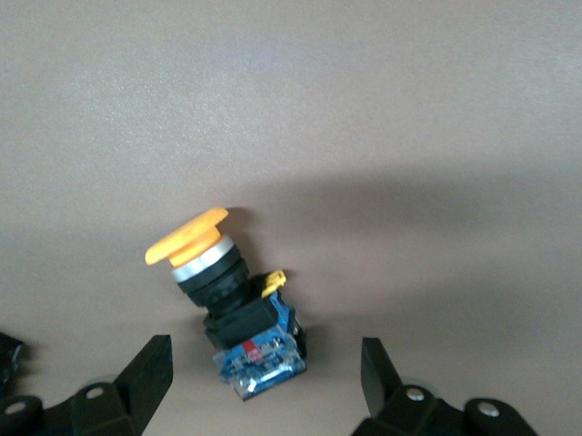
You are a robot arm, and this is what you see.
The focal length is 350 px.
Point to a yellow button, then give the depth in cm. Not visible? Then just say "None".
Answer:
(228, 301), 14 centimeters
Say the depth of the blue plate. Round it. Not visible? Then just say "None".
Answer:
None
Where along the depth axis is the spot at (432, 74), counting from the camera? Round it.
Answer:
15 centimeters
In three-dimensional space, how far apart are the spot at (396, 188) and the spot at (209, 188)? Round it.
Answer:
9 centimeters
